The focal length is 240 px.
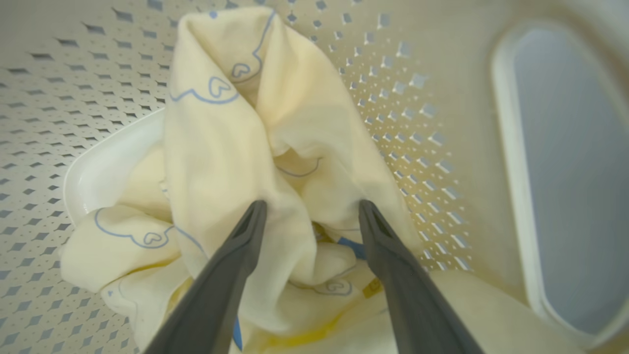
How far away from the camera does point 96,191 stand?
0.186 m

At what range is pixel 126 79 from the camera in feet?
0.430

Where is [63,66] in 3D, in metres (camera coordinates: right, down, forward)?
(-0.115, -0.050, 0.105)

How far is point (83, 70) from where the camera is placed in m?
0.112

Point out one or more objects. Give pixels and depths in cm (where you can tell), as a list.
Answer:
- clothes (236,147)
- basket (73,73): 11.2 cm

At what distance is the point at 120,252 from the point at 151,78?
0.105m

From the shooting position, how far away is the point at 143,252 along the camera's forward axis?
0.145 metres

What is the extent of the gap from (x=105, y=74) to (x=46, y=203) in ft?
0.374

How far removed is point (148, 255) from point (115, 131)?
0.306 ft

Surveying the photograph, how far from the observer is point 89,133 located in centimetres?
15.8

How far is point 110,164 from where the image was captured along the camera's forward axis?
185 mm

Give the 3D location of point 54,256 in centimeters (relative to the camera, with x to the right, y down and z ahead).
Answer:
(-18.4, 5.9, 16.3)

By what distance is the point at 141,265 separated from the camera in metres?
0.145

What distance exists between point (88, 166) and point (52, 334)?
117 mm

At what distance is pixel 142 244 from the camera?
14.9cm
